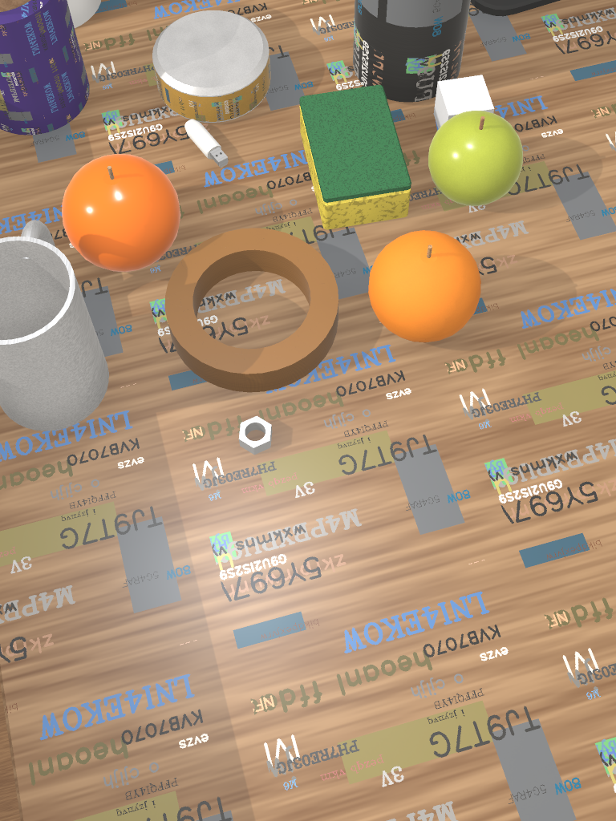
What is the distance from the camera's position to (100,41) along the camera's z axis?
828 mm

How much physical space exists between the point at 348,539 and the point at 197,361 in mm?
146

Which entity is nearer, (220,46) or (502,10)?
(220,46)

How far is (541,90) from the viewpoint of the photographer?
798mm

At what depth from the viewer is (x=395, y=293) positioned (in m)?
0.652

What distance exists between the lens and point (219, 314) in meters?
0.711

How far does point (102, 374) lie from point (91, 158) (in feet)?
0.633

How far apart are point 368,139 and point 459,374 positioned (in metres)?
0.177

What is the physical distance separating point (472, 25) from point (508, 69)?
2.05 inches

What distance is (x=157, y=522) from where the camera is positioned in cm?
64.3

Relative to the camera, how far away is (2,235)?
2.441 ft

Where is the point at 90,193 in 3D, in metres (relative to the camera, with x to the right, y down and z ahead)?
(-0.137, -0.136, 0.673)

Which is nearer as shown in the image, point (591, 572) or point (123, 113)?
point (591, 572)

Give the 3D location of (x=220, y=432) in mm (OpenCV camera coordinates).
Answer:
(-55, 14, 671)

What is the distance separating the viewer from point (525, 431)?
668 millimetres

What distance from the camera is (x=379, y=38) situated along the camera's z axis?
0.743 m

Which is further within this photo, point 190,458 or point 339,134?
point 339,134
